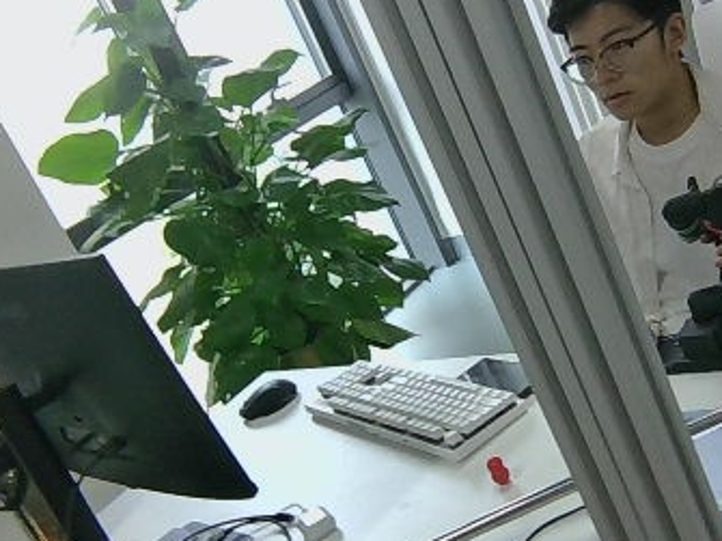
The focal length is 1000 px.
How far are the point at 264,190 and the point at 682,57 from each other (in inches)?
72.97

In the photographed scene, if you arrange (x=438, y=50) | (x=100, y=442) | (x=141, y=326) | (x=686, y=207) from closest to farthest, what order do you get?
1. (x=438, y=50)
2. (x=141, y=326)
3. (x=686, y=207)
4. (x=100, y=442)

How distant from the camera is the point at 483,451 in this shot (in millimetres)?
1263

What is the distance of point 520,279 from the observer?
0.463 metres

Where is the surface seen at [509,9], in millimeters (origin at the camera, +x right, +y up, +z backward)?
(62, 109, -419)

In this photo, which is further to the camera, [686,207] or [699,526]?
[686,207]

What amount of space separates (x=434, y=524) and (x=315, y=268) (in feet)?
6.833

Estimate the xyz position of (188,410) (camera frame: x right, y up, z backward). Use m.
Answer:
(-0.185, -0.152, -1.106)

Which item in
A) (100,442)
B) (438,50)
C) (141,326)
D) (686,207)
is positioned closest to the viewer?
(438,50)

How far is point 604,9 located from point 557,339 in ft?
3.670

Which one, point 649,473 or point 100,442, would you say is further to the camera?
point 100,442

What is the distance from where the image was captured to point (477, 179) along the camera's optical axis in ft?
1.477

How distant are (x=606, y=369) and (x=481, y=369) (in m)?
1.007

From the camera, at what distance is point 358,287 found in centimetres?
318.0

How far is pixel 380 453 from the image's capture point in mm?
1393

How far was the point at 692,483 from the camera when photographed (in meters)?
0.482

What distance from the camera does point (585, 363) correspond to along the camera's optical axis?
464 millimetres

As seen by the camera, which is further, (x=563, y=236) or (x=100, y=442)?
(x=100, y=442)

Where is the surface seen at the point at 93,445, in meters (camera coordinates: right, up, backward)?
(-0.331, -0.219, -1.289)

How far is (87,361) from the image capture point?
1.175 metres

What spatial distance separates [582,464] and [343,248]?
269.5 cm

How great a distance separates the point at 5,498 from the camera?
1.482 m

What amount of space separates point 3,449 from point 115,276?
0.540 m
